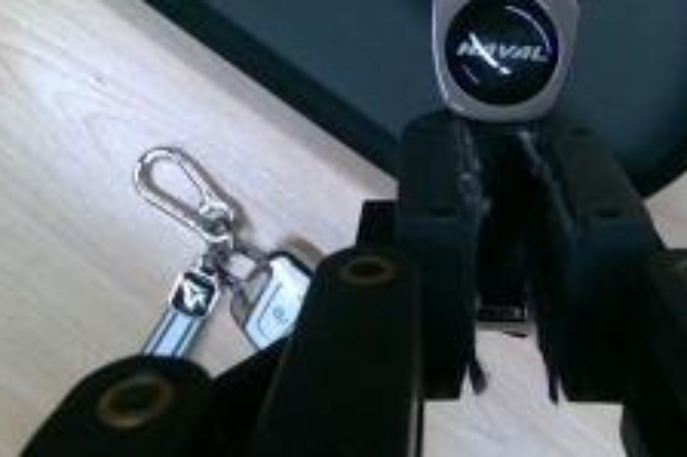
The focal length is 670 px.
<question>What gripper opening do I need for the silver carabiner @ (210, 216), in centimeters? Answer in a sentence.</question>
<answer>The silver carabiner @ (210, 216) is roughly 2.1cm across.</answer>
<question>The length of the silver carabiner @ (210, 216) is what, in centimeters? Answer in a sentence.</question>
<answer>The longest side of the silver carabiner @ (210, 216) is approximately 4.5cm.</answer>
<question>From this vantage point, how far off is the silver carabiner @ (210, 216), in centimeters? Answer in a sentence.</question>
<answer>In this image, the depth of the silver carabiner @ (210, 216) is roughly 26.0cm.</answer>
